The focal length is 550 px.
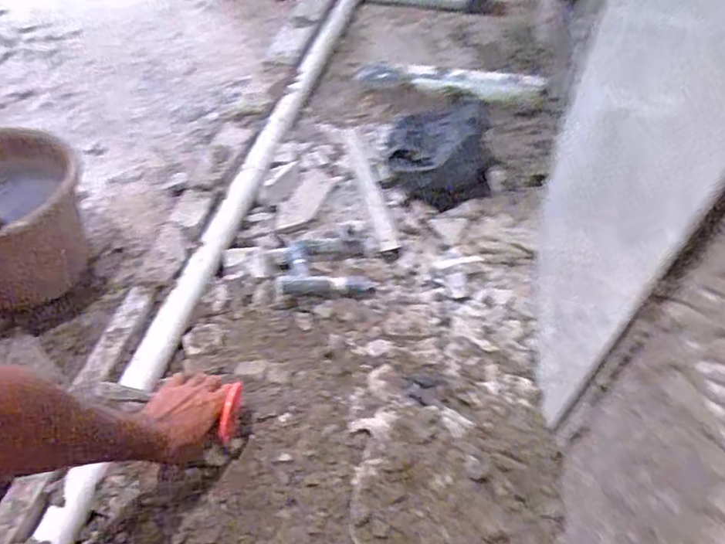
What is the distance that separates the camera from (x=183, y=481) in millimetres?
726

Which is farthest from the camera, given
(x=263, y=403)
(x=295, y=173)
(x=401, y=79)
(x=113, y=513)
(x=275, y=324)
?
(x=401, y=79)

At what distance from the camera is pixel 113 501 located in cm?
70.9

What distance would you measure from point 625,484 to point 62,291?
0.906m

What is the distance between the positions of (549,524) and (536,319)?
0.371 m

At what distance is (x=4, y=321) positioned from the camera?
0.954 m

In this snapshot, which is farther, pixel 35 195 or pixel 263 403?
pixel 35 195

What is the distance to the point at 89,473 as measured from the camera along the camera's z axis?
713mm

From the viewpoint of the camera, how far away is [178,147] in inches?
49.35

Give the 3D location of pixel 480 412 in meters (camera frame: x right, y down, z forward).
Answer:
(0.157, 0.186, 0.730)

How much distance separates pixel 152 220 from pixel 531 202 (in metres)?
0.754

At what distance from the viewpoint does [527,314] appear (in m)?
0.928

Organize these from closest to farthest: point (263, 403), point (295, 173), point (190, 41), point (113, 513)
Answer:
1. point (113, 513)
2. point (263, 403)
3. point (295, 173)
4. point (190, 41)

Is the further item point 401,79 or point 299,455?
point 401,79

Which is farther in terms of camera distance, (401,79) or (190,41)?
(190,41)

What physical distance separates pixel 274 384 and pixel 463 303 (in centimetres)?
34.6

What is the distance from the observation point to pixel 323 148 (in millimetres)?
1221

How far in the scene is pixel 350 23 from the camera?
1.665 metres

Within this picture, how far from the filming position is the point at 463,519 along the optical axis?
0.635 m

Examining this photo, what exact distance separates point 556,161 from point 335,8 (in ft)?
3.031

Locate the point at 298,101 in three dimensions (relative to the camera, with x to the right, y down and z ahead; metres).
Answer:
(-0.156, -0.416, 1.344)

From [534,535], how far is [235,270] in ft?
2.052

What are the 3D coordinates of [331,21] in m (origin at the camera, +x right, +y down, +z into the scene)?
(-0.094, -0.761, 1.673)
